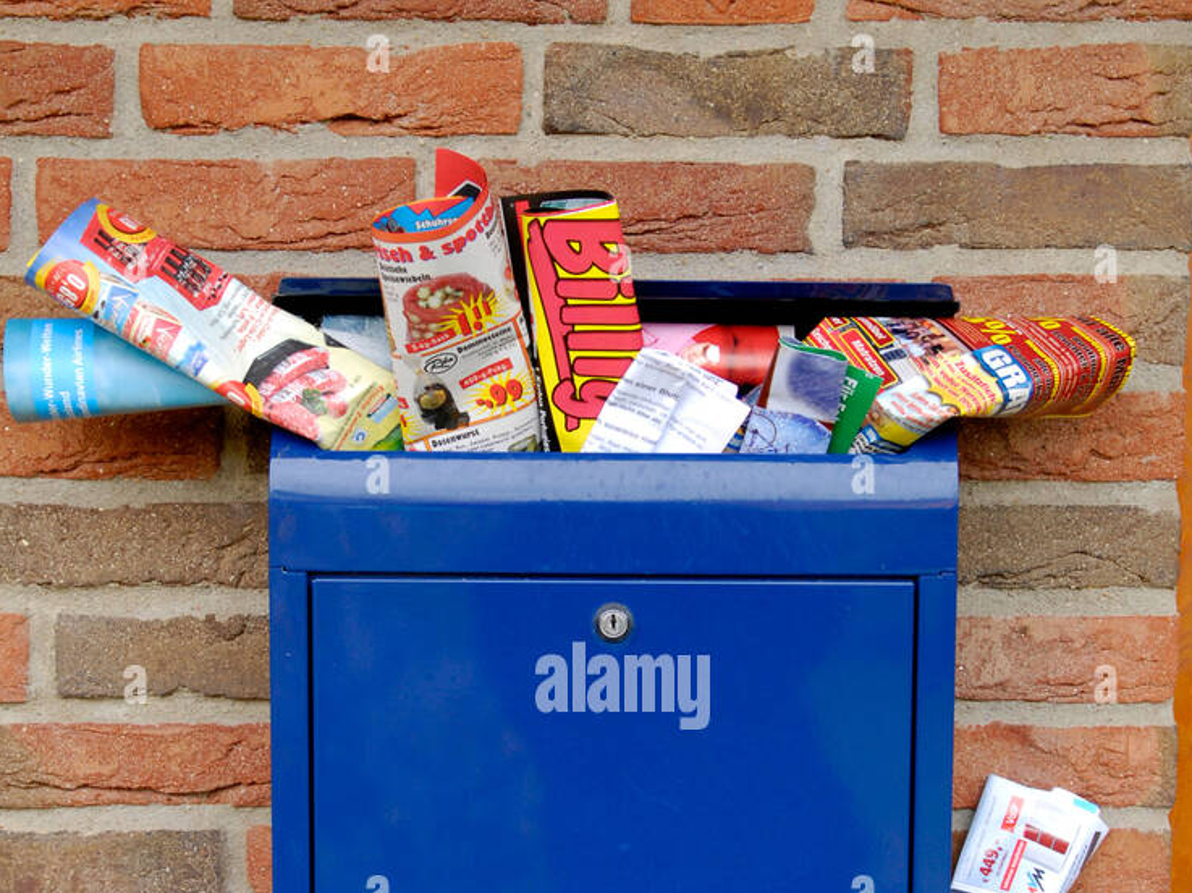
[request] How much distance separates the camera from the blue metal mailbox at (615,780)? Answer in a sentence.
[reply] The depth is 1.088 meters.
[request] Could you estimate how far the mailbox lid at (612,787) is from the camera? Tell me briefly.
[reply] Maybe 1.088 meters.
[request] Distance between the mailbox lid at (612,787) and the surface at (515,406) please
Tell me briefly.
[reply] Just about 0.209 meters.
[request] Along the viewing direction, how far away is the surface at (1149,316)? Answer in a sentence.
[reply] I'd say 1.209 meters.
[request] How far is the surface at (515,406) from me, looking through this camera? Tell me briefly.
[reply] Looks like 1.111 meters.
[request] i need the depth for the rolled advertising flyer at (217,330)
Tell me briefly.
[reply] Somewhere near 1.113 meters.
